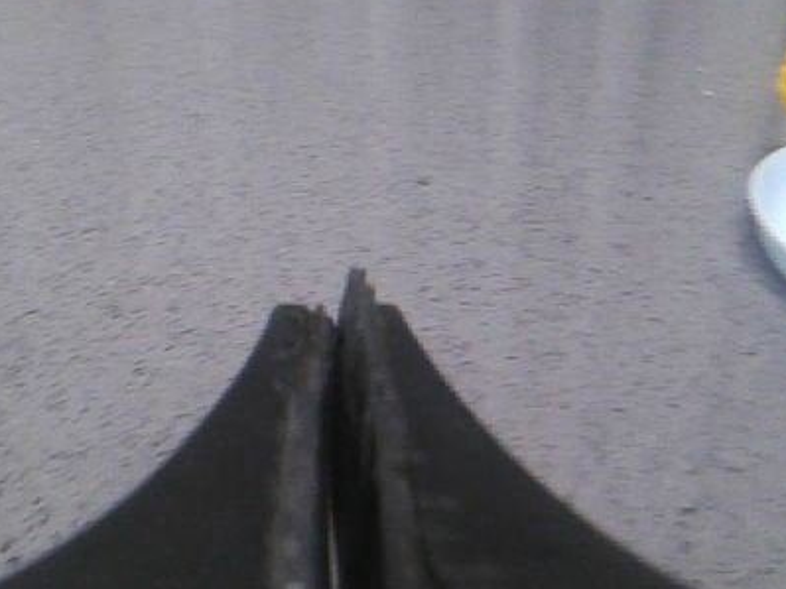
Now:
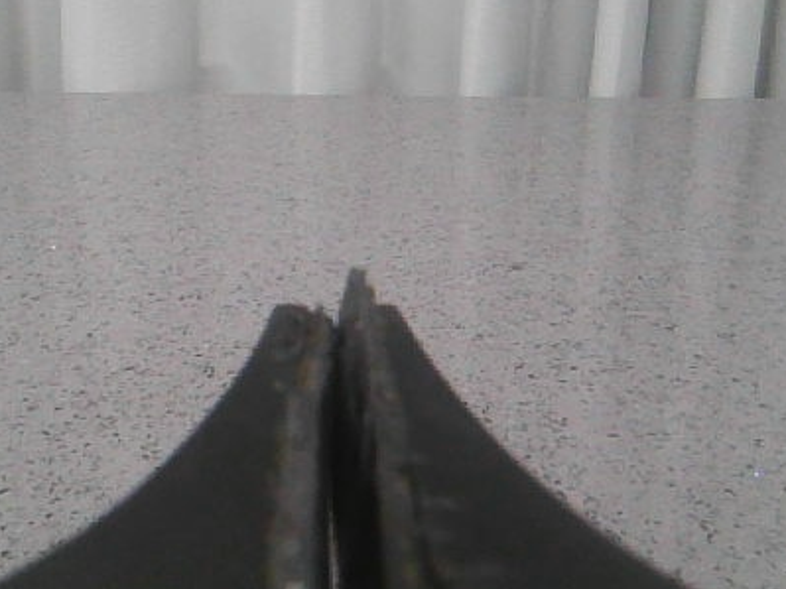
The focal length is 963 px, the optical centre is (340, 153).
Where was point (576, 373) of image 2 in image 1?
[477, 293]
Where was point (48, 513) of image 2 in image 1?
out of view
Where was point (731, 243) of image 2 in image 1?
[629, 146]
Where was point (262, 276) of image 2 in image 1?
[168, 203]
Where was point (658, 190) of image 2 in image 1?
[562, 90]
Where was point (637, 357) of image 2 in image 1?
[537, 274]
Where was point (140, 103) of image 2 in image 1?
[35, 5]
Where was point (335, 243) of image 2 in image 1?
[242, 162]
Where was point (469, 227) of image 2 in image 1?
[377, 139]
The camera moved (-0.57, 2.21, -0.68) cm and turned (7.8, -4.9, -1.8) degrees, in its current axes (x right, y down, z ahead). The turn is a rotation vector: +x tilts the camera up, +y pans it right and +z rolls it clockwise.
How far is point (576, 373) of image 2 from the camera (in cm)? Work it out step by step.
Match in image 1: (477, 293)
Lens distortion: small
Corrected for the turn = (477, 293) rotated by (-7.8, 4.9, 1.8) degrees = (561, 440)
Shift in y = 440 − 373 = 67 px
Pixels from centre = 440 − 153 = 287 px
Depth = (focal length × move down − pixels from centre × move ahead) / shift = (963 × 2.21 − 287 × (-0.68)) / 67 = (2128.23 − (-195.16)) / 67 = 2323.39 / 67 = 34.7 cm
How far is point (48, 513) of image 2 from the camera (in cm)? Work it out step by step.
Match in image 1: out of view, so can't triangulate
Depth by eye ≈ 26.7 cm
